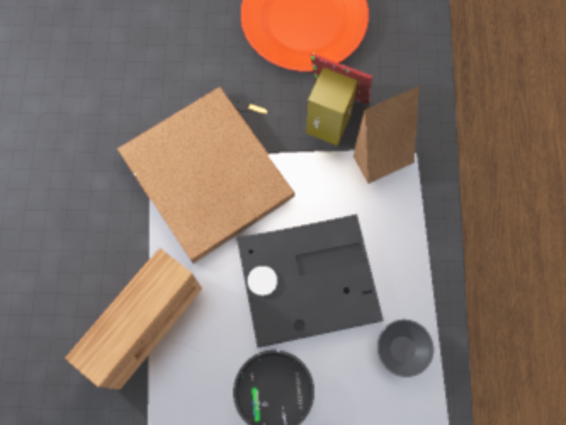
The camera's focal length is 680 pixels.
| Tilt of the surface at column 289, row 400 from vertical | 90 deg |
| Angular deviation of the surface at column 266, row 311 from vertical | 90 deg |
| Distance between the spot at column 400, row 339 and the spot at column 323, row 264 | 6.1 inches |
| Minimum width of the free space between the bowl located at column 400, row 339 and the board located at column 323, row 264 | 0.4 inches |
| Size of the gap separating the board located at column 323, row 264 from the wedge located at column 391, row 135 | 2.2 inches |
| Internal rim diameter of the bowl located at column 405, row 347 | 3.0 inches |
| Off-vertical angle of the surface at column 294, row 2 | 90 deg |
